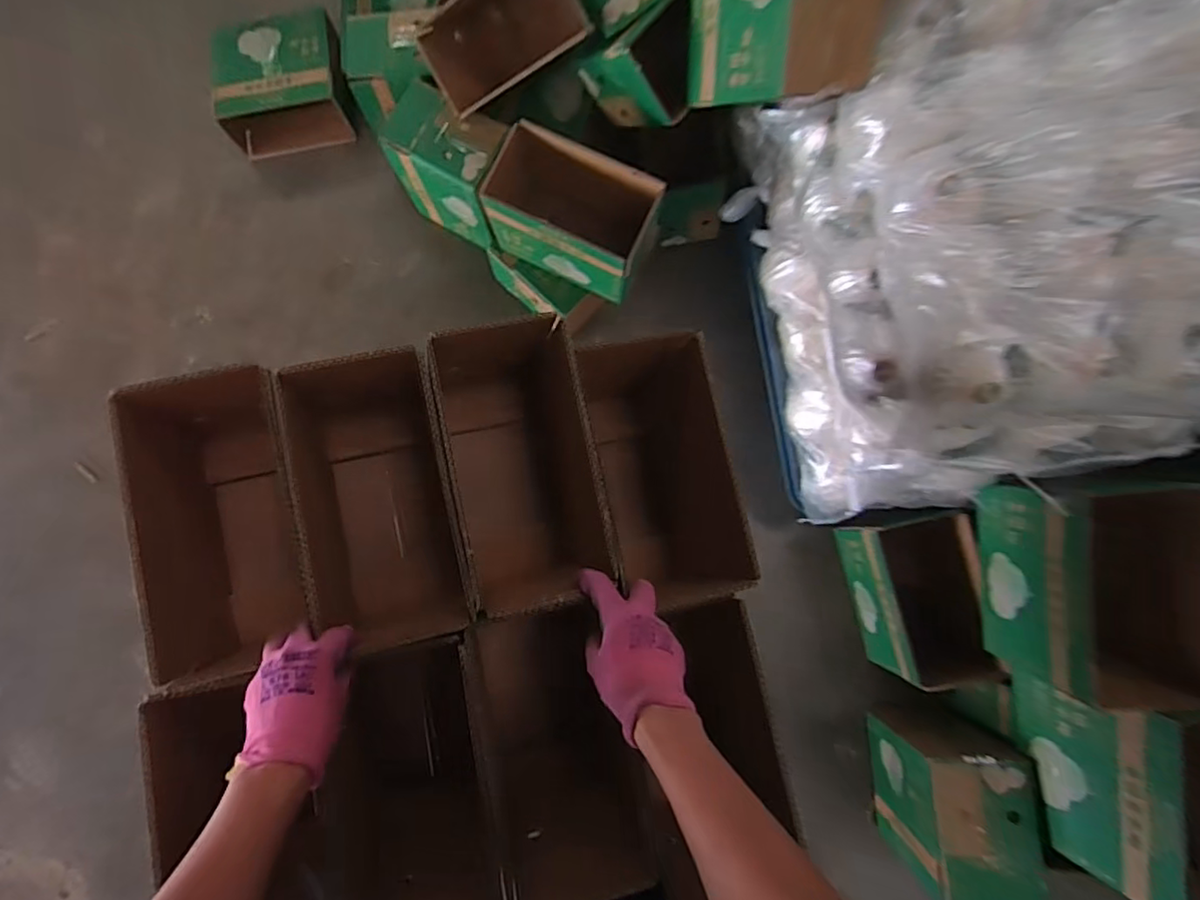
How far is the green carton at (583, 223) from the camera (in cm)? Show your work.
Opposite edges: (487, 171), (650, 250)
True span ≈ 31.8 cm
Span in the image = √((650 - 487)² + (250 - 171)²) = 181 px
Focal length ≈ 600 px
Depth = focal length × true span / span in the image = 600 × 31.8 / 181 = 105.4 cm
